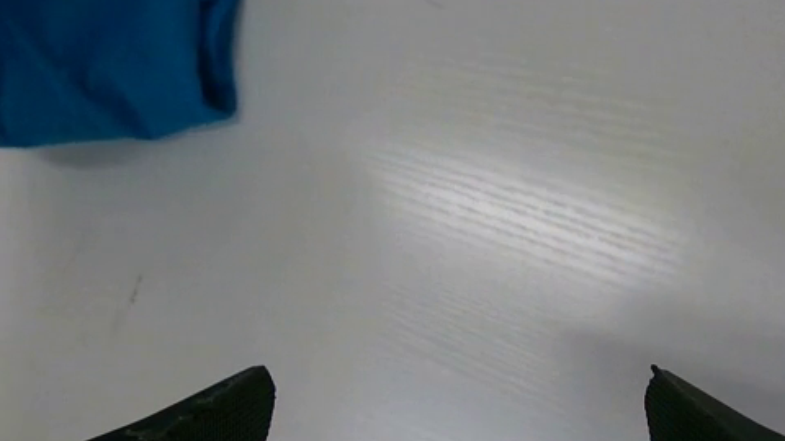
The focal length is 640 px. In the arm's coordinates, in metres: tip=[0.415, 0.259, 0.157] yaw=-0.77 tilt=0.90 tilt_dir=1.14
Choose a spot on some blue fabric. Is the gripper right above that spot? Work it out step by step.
Blue fabric: at (92, 20)
Where the gripper would land: (597, 335)
Offset right in the image: about -0.272 m
Offset up in the image: about 0.165 m
Image right, in the arm's axes = (cos(yaw), sin(yaw)) = (cos(-0.77), sin(-0.77)) = (0.718, -0.696)
Image up, in the arm's axes = (-sin(yaw), cos(yaw)) = (0.696, 0.718)
Move = offset right * image right + offset up * image up = -0.272 * (0.718, -0.696) + 0.165 * (0.696, 0.718) = (-0.080, 0.308) m
Goal = tip + move = (0.415, 0.259) + (-0.080, 0.308) = (0.335, 0.567) m
Length of the move = sqrt((-0.080)^2 + 0.308^2) = 0.318 m
Lined up (within 0.02 m)? 0.318 >= 0.02, so no
